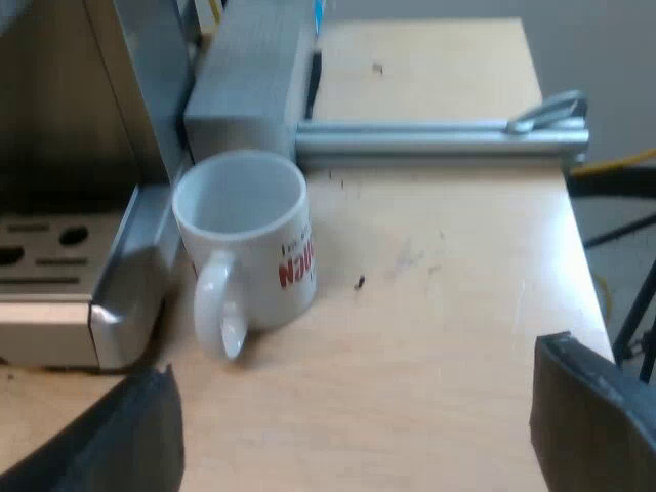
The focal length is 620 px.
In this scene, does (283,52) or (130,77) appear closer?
(130,77)

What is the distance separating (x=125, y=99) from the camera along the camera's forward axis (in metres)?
0.41

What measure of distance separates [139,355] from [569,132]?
37.9cm

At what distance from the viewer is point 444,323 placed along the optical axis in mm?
429

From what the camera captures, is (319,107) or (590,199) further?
(590,199)

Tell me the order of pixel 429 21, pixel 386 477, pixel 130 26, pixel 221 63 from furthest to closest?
pixel 429 21 → pixel 221 63 → pixel 130 26 → pixel 386 477

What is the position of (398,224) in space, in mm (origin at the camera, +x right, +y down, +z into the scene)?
(49, -26, 498)

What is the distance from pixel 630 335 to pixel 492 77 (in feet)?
2.63

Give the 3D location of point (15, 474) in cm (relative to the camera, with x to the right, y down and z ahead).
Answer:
(-3.8, 2.5, 7.4)

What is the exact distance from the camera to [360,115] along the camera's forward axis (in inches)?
23.84

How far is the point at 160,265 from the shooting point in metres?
0.42

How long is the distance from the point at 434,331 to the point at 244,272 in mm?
137

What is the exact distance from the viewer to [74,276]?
0.39 metres

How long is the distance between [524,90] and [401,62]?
0.13 metres

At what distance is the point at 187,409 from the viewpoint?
0.39 m

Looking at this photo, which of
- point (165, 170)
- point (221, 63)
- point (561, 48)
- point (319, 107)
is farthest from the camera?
point (561, 48)

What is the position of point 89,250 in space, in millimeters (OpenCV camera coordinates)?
(-160, -4, 408)

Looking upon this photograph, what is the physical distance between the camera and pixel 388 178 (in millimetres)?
537

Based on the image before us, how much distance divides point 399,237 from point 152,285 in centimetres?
19.0

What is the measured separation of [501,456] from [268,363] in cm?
15.5

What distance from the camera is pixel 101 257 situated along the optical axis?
40.3cm

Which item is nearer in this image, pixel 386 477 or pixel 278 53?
pixel 386 477

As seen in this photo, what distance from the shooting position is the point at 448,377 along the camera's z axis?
399mm
